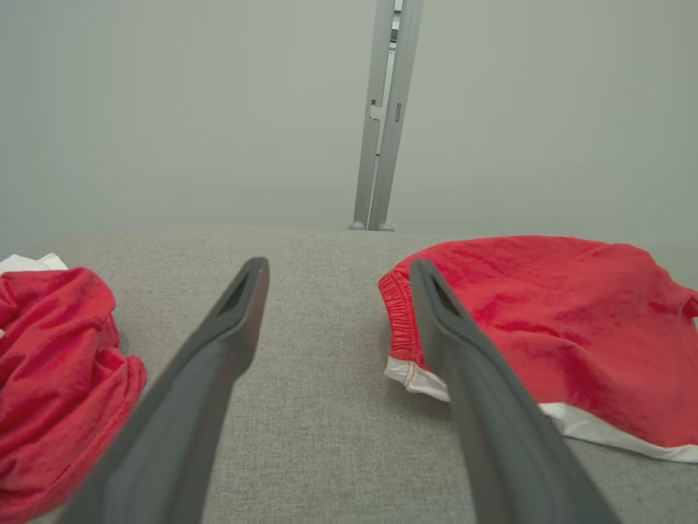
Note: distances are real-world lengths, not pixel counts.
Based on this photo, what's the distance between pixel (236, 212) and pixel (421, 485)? 26.8in.
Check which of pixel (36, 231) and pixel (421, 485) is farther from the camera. Pixel (36, 231).
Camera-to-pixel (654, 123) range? 30.2in.
